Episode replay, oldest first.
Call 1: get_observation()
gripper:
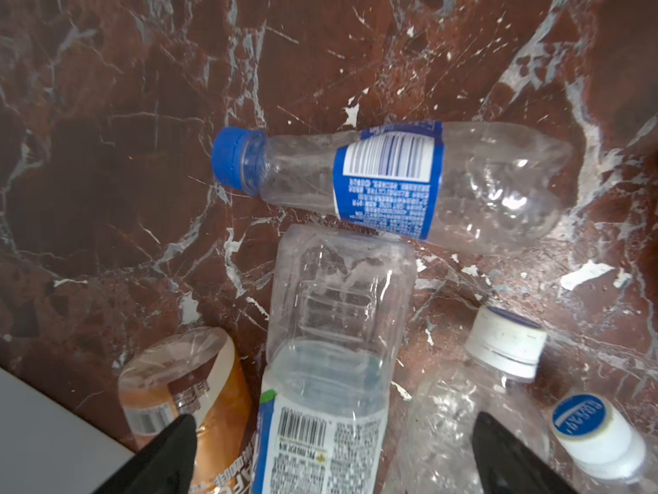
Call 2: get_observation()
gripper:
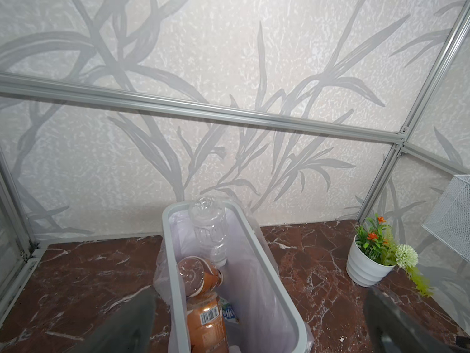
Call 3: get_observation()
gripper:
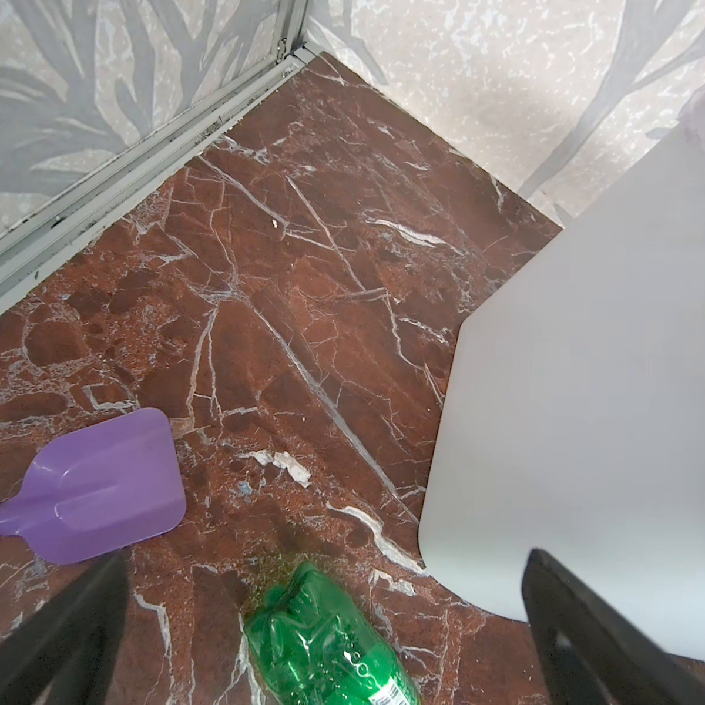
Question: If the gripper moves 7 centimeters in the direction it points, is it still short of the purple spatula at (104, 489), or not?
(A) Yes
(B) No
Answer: (A) Yes

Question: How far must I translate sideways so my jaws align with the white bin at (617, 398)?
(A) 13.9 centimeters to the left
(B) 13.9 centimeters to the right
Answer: (B) 13.9 centimeters to the right

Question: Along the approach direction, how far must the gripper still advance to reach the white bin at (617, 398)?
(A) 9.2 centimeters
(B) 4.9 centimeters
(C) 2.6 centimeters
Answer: (A) 9.2 centimeters

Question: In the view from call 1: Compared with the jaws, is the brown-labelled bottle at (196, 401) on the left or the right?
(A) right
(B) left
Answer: (B) left

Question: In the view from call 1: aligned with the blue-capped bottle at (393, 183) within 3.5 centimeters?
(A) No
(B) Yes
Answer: (A) No

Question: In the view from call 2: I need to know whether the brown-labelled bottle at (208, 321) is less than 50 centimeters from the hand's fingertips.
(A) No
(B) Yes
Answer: (B) Yes

